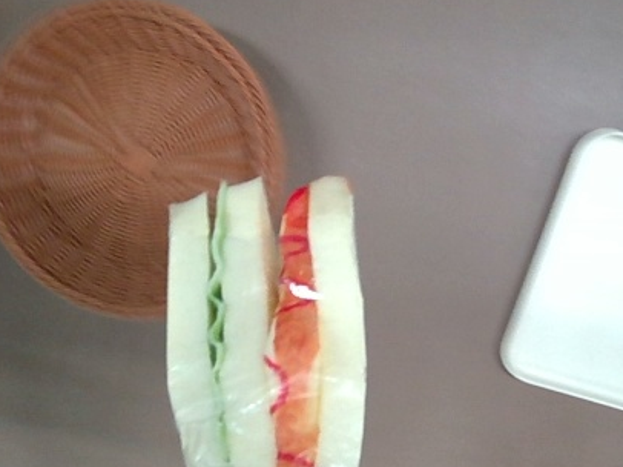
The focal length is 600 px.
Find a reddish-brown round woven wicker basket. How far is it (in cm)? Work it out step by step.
Location: (118, 112)
Opposite edges: (11, 249), (229, 46)
Span in the image = √((229 - 11)² + (249 - 46)²) = 298 px
Physical span ≈ 28.6 cm
Depth = focal length · physical span / span in the image = 600 · 28.6 / 298 = 57.6 cm
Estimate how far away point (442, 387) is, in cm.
63.2
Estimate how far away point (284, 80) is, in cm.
58.3
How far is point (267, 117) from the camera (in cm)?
53.6
